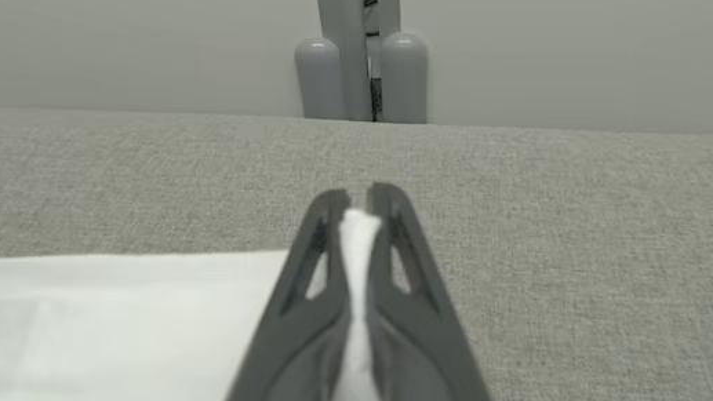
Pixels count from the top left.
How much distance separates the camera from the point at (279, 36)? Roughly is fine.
It's roughly 20 in from the lens.

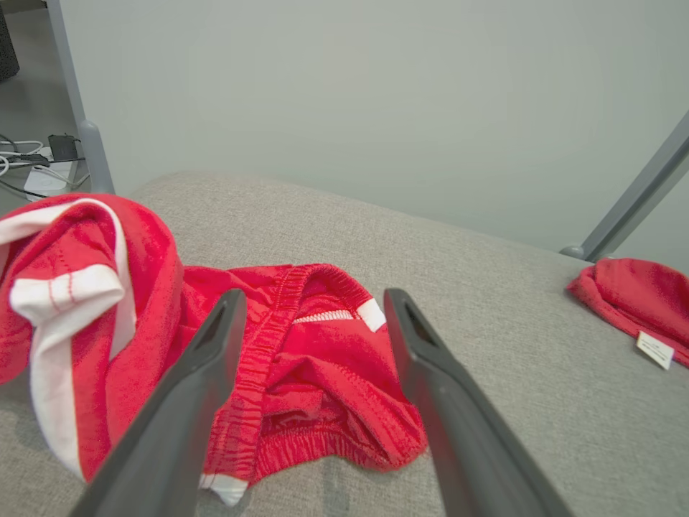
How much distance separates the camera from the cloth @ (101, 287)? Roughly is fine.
It's roughly 5 in from the lens.

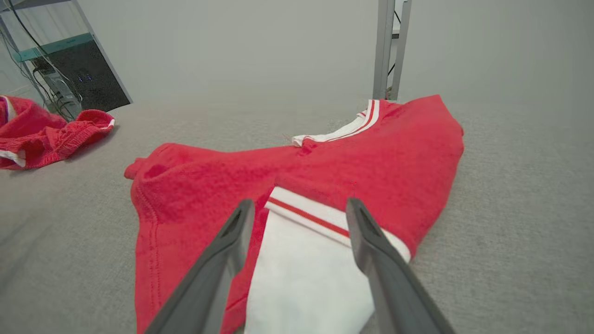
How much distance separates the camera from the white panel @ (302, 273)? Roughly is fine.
It's roughly 5 in from the lens.

